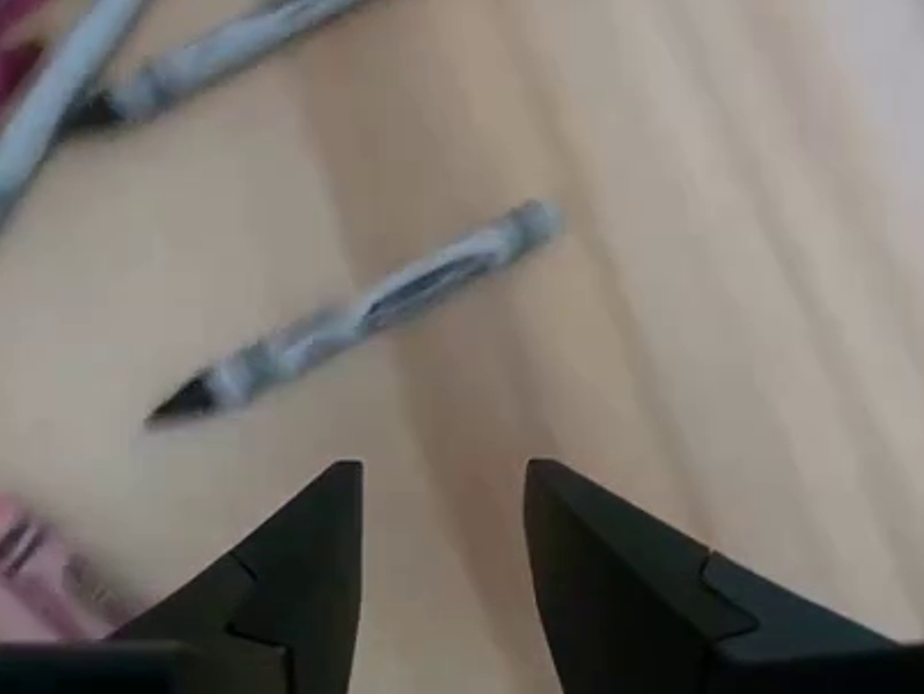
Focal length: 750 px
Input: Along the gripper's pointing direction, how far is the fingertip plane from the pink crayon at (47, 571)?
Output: 2.2 centimeters
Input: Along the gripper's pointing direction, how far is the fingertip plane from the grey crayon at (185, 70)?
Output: 6.9 centimeters
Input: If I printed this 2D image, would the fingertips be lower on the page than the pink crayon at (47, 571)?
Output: no
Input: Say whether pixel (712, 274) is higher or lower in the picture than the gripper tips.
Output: higher
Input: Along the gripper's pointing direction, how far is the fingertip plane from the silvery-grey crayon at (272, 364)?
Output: 4.6 centimeters
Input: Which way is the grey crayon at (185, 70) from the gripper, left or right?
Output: left
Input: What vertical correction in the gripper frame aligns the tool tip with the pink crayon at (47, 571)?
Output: 3.2 centimeters down
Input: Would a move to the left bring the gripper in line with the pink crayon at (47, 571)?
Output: yes
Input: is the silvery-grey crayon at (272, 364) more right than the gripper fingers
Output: no
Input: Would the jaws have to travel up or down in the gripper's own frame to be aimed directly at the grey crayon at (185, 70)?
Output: up
